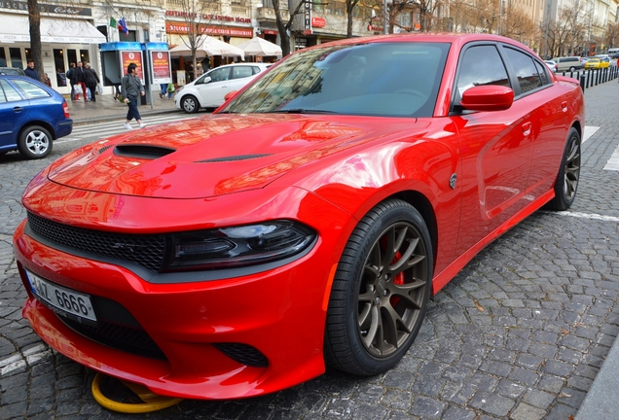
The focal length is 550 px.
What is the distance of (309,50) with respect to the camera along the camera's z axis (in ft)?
12.8

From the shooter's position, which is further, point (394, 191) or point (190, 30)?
point (190, 30)

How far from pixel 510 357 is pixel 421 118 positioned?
1.27 m

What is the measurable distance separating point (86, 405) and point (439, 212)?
1.81 m

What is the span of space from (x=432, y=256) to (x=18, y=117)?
8684 mm

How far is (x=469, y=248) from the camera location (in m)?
3.12

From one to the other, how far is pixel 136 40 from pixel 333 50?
30.8 m

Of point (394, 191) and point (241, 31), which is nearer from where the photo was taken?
point (394, 191)

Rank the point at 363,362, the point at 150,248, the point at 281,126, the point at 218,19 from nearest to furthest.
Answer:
the point at 150,248 → the point at 363,362 → the point at 281,126 → the point at 218,19

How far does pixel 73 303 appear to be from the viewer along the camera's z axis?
2.06 m

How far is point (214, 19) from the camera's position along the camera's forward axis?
3341 cm

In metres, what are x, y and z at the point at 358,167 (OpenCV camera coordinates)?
(0.20, -0.17, 2.22)

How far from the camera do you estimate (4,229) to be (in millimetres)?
5020

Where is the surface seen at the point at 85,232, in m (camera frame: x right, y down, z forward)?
(-0.82, 0.08, 2.00)

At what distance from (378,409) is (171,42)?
33681mm

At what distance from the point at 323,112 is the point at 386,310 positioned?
4.13 ft

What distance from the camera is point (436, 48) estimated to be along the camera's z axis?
3322mm

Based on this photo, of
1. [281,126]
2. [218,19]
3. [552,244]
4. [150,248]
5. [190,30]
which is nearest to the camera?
[150,248]

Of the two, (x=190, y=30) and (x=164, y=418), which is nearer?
(x=164, y=418)

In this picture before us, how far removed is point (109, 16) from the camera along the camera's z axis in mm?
29078

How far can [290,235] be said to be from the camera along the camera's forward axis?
1.92m

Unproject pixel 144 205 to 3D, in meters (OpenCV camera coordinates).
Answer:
(-0.58, -0.02, 1.94)

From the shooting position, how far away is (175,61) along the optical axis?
107 ft
